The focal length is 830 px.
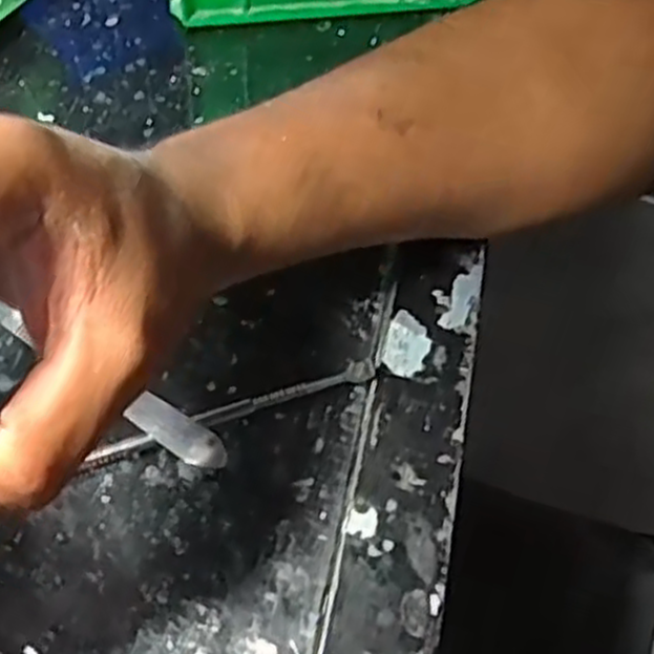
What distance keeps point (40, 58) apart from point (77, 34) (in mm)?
24

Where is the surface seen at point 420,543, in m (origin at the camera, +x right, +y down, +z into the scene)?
(0.027, 0.065, 0.266)

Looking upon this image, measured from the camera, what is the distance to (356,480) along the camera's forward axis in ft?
0.907

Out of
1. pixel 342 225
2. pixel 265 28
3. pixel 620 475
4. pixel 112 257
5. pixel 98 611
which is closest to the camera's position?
pixel 112 257

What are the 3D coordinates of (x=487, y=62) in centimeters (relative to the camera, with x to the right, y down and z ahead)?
(5.4, -9.1, 28.9)

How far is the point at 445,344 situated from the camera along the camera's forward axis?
306mm

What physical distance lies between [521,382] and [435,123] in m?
0.993

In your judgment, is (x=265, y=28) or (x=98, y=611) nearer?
(x=98, y=611)

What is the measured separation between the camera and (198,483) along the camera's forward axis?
0.892 feet

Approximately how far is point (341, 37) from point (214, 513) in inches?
9.70

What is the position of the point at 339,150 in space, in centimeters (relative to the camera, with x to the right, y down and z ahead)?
(0.3, -5.5, 25.7)

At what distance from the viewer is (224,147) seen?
0.815ft

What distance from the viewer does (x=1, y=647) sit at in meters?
0.238

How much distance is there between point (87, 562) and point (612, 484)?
1065 millimetres

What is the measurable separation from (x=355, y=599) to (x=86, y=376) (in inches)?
4.70

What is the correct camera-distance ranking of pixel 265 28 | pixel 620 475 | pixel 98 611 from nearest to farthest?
pixel 98 611
pixel 265 28
pixel 620 475

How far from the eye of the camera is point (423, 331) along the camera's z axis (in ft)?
1.009

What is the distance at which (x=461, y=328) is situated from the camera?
310 mm

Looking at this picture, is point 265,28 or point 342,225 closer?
point 342,225

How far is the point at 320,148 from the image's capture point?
25.4 cm

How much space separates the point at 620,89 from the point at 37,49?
26.6cm

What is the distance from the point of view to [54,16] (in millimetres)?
402

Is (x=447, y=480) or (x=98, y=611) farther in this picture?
(x=447, y=480)
